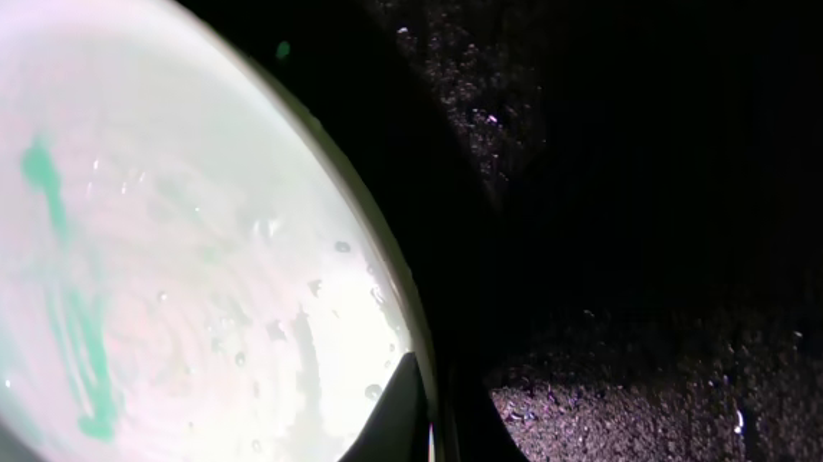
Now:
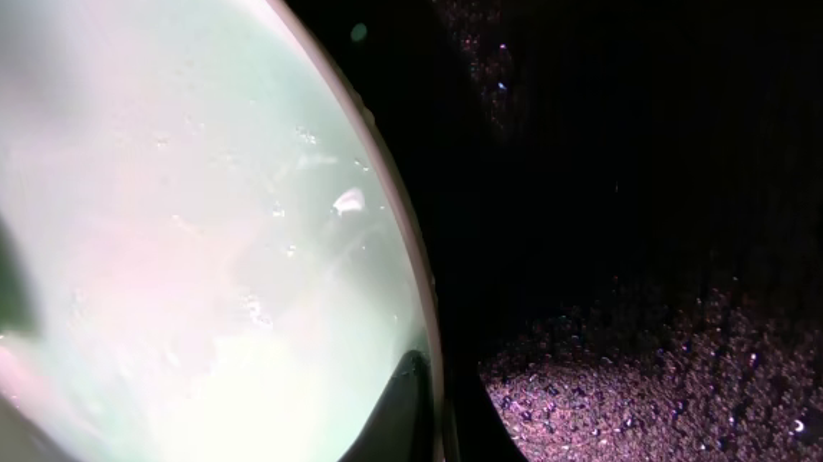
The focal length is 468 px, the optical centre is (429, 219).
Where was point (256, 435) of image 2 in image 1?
[200, 429]
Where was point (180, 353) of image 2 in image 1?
[130, 351]
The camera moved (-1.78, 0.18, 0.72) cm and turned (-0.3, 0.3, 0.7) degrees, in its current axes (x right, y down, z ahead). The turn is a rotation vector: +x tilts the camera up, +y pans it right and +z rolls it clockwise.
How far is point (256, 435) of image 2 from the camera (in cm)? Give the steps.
Match in image 1: (200, 429)
Lens distortion: small
Corrected for the turn = (200, 429) rotated by (0.3, -0.3, -0.7) degrees = (200, 429)
Shift in x = 200 - 256 = -56 px
Pixels from centre = 200 - 429 = -229 px
Depth = (focal length * move right - pixels from centre * move ahead) / shift = (468 * (-1.78) - (-229) * 0.72) / (-56) = (-833.04 - (-164.88)) / (-56) = -668.16 / (-56) = 11.9 cm
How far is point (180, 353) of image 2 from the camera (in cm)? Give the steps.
Match in image 1: (130, 351)
Lens distortion: small
Corrected for the turn = (130, 351) rotated by (0.3, -0.3, -0.7) degrees = (129, 352)
Shift in x = 129 - 180 = -51 px
Pixels from centre = 129 - 429 = -300 px
Depth = (focal length * move right - pixels from centre * move ahead) / shift = (468 * (-1.78) - (-300) * 0.72) / (-51) = (-833.04 - (-216)) / (-51) = -617.04 / (-51) = 12.1 cm
